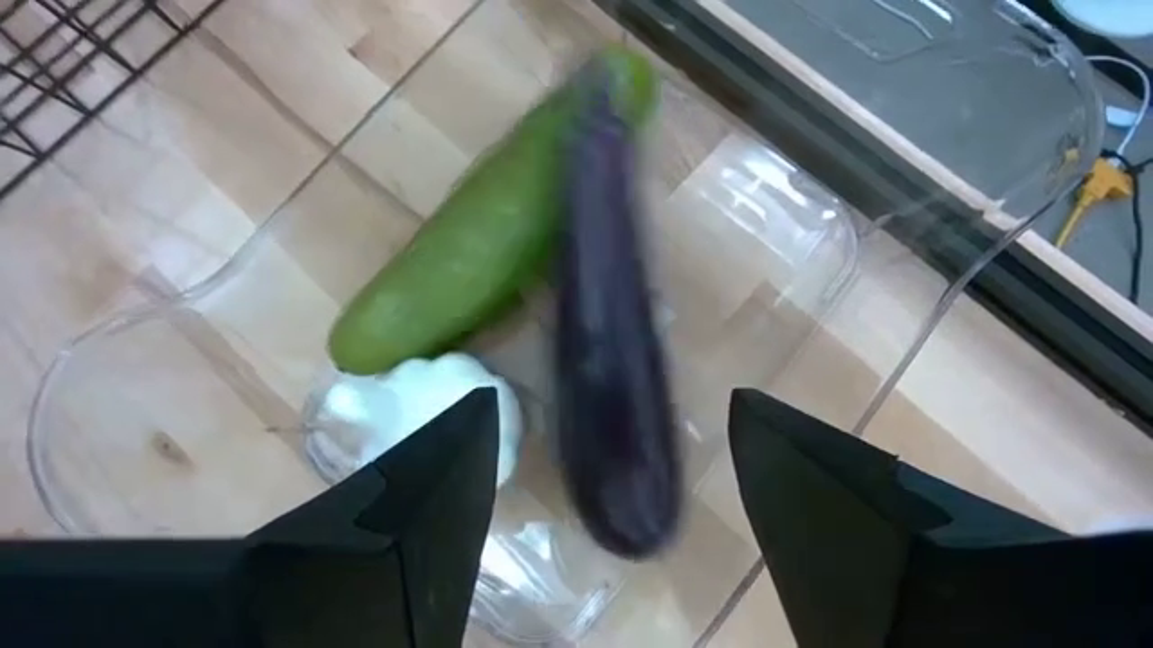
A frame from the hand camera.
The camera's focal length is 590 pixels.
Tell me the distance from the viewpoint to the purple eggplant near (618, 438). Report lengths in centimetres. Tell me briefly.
The depth of the purple eggplant near (618, 438) is 19.3 cm.
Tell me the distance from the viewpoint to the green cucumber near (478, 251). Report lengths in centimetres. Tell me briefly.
The depth of the green cucumber near (478, 251) is 20.9 cm.
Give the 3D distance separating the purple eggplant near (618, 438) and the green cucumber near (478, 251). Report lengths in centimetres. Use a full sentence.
The straight-line distance between the purple eggplant near (618, 438) and the green cucumber near (478, 251) is 8.2 cm.
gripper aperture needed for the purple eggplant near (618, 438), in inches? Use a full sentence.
A grasp on the purple eggplant near (618, 438) requires a jaw opening of about 1.3 in.
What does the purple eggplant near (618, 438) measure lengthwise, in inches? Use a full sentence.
The estimate for the length of the purple eggplant near (618, 438) is 6.1 in.
